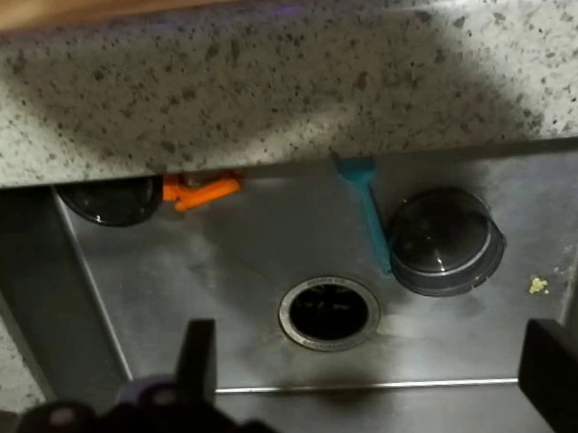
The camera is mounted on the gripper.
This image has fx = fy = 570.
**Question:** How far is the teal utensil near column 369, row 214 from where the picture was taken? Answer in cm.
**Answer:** 55.8 cm

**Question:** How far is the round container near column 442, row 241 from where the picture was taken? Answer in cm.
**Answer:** 55.6 cm

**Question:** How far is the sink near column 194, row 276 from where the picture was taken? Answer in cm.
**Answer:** 62.7 cm

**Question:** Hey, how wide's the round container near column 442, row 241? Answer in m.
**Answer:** 0.105 m

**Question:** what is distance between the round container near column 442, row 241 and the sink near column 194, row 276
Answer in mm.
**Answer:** 263 mm

